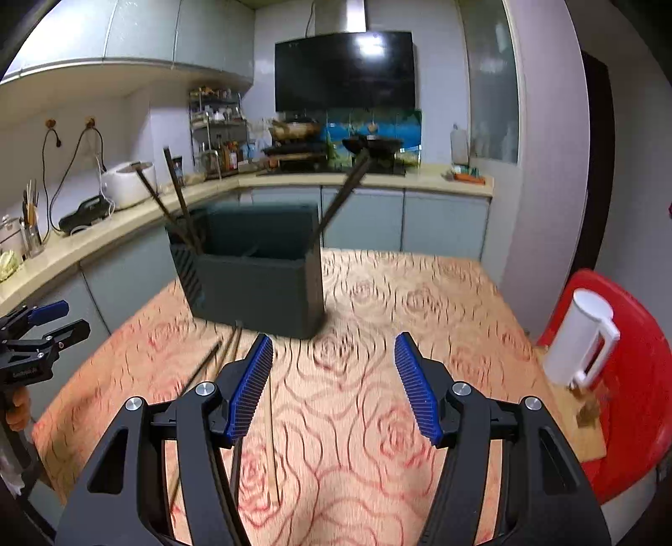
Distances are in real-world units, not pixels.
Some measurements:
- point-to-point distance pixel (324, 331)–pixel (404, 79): 145.9 cm
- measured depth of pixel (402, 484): 15.9 cm
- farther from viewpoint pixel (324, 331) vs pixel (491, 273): pixel (491, 273)
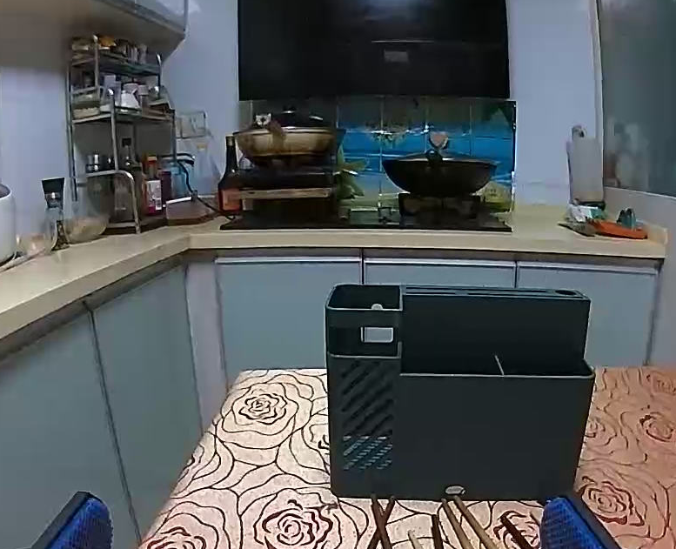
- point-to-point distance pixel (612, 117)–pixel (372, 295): 146.7 cm
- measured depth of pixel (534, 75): 163.5 cm
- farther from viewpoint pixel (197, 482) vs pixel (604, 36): pixel (604, 36)
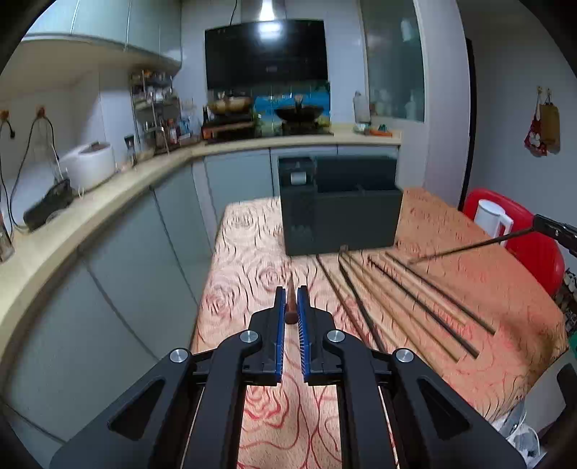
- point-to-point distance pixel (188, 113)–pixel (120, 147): 69.9 cm
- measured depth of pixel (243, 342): 7.0 cm
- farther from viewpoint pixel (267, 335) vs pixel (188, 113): pixel (188, 113)
